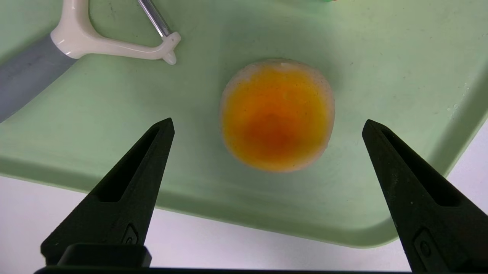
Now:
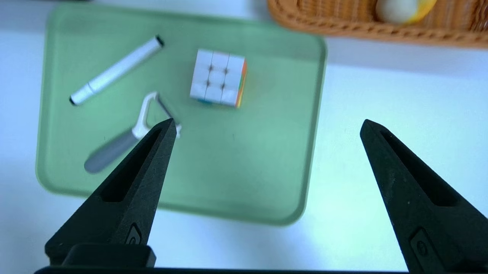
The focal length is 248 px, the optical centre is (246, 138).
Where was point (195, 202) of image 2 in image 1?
[204, 191]
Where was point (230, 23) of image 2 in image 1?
out of view
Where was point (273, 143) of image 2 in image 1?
[384, 99]
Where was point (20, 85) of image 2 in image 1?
out of view
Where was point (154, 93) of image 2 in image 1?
out of view
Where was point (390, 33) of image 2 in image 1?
out of view
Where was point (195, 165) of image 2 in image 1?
[208, 126]
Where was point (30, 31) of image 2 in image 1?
out of view
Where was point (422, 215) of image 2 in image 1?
on the gripper
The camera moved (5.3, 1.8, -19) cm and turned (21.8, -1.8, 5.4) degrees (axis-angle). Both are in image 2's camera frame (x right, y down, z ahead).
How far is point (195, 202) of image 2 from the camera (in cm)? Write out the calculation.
Same point in image 1: (204, 191)
Lens distortion: small
Corrected for the turn = (204, 191) rotated by (-21.8, 1.8, -5.4) degrees = (216, 308)
Disparity in y = 308 - 202 = 106 px
Pixels from centre = 308 - 138 = 170 px
Depth = (focal length × move down - pixels from centre × move ahead) / disparity = (248 × 1.8 - 170 × (-19)) / 106 = (446.4 - (-3230)) / 106 = 3676.4 / 106 = 34.7 cm
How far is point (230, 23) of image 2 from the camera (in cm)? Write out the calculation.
Same point in image 1: out of view, so can't triangulate
Depth by eye ≈ 33.4 cm
